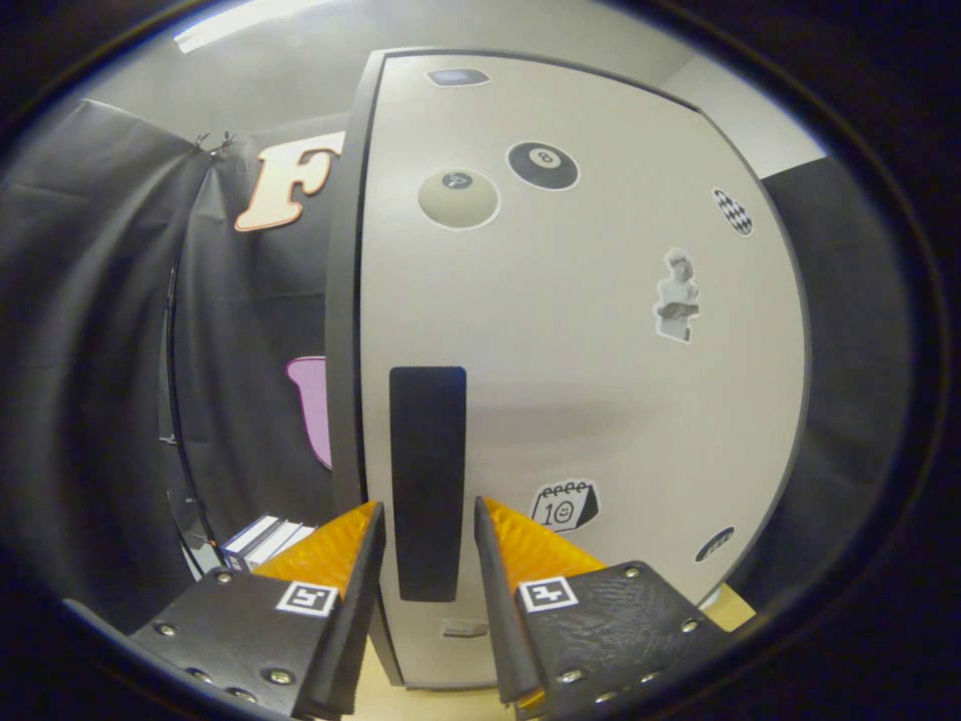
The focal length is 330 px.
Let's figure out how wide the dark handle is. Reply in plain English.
Best guess: 3.4 cm.
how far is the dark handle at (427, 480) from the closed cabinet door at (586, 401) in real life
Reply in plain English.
Around 8.9 cm.
